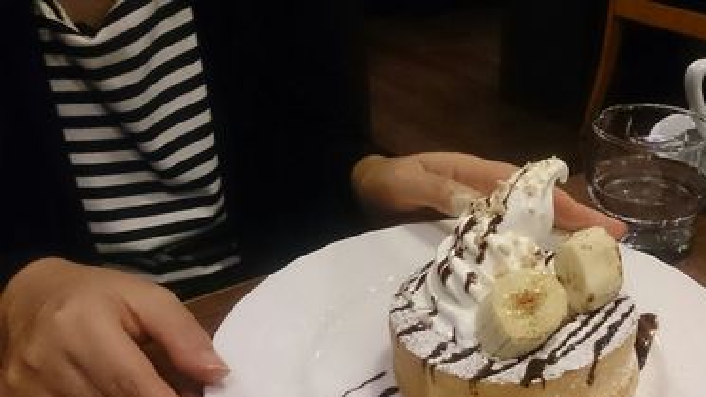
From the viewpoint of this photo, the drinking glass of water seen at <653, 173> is 83.1 cm away.
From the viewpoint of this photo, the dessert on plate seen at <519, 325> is 65.3 cm away.
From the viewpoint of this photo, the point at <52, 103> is 80.5 cm away.
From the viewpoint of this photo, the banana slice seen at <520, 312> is 65.7 cm away.
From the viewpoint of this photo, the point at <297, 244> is 94.8 cm away.
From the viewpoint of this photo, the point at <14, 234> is 82.3 cm away.
